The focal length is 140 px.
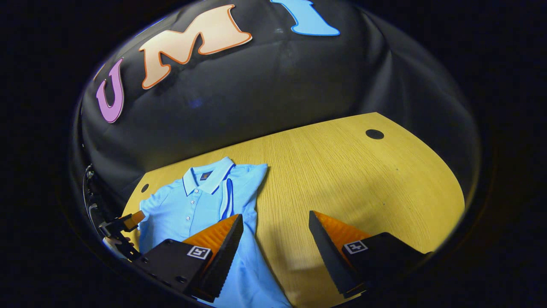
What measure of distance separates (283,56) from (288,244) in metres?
0.46

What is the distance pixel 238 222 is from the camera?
0.395ft

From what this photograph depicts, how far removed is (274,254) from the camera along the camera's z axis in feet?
0.50

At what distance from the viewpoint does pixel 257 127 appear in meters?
0.41

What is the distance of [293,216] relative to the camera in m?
0.20

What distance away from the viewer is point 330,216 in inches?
7.15

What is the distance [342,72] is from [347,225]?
1.482 ft

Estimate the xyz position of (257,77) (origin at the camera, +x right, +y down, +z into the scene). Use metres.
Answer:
(-0.043, -0.239, 0.300)

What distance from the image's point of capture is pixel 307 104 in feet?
1.23

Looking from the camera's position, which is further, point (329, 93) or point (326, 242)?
point (329, 93)

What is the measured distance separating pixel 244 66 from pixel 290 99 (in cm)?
16.9

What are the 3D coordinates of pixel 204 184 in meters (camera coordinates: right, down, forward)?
(-0.175, 0.076, 0.305)

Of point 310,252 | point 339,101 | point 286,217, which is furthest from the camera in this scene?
point 339,101

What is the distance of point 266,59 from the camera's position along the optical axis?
0.27m

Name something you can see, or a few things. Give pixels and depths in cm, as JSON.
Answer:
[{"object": "table", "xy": [363, 179], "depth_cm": 21.4}, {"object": "shirt", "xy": [192, 210], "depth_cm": 24.7}]

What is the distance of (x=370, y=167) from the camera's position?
23.1 centimetres

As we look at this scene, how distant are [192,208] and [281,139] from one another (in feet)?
1.05

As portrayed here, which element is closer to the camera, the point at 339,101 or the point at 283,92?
the point at 283,92
